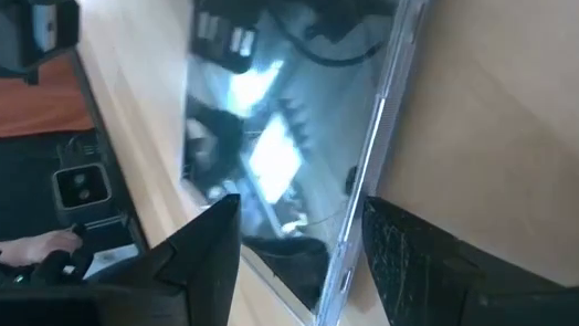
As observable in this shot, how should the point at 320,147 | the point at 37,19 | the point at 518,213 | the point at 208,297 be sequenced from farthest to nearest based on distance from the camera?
1. the point at 37,19
2. the point at 320,147
3. the point at 518,213
4. the point at 208,297

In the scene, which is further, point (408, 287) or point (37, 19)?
point (37, 19)

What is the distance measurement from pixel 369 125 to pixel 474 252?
50mm

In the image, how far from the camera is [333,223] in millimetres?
127

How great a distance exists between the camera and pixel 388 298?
0.097 m

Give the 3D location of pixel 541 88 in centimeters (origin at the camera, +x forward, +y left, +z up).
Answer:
(8.4, -5.8, 1.7)

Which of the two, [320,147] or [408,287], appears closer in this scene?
[408,287]

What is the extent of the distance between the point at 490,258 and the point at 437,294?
13 millimetres

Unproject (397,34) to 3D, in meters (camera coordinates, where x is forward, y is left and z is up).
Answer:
(0.098, -0.030, 0.035)

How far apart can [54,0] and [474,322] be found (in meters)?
0.190

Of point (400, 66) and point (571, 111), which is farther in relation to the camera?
point (400, 66)

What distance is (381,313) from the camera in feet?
0.432

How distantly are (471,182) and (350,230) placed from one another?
4.1 cm

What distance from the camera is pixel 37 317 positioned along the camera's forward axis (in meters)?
0.033

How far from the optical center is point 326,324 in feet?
0.455

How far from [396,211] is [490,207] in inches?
1.03

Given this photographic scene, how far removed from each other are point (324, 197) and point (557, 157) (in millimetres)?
67

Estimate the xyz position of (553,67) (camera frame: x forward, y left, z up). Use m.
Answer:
(0.081, -0.059, 0.021)

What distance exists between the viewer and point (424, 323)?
7.6 centimetres

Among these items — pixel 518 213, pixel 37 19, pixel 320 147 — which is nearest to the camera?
pixel 518 213

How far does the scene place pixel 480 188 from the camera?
3.86 inches

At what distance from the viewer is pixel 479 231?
0.328 ft

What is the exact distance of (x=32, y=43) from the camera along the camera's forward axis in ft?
0.526
